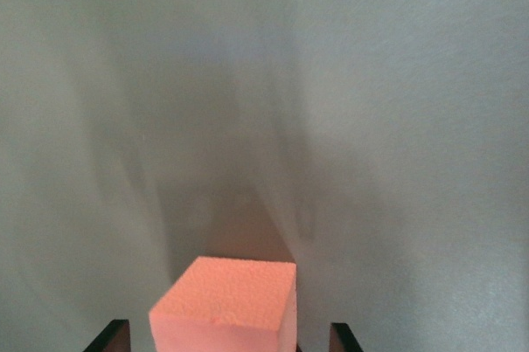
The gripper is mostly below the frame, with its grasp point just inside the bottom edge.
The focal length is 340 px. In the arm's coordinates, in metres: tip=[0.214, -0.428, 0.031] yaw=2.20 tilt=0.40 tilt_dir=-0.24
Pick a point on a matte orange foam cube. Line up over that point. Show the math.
Matte orange foam cube: pixel (223, 325)
Spot straight below the gripper: (230, 339)
Gap right in the picture ≈ 0.007 m (measured in the arm's xy plane; from this camera angle, the point appears left of the landing spot)
Gap up in the picture ≈ 0.026 m
Picture right, in the arm's axes = (cos(yaw), sin(yaw)) = (cos(2.20), sin(2.20)) = (-0.589, 0.808)
Picture up, in the arm's axes = (-sin(yaw), cos(yaw)) = (-0.808, -0.589)
Move = gap right × picture right + gap up × picture up = 0.007 × (-0.589, 0.808) + 0.026 × (-0.808, -0.589) = (-0.025, -0.010) m
Target = tip + move = (0.214, -0.428) + (-0.025, -0.010) = (0.189, -0.438) m
Length of the move = √((-0.025)² + (-0.010)²) = 0.027 m
Lined up before moving (within 0.02 m)? 0.027 ≥ 0.02, so no
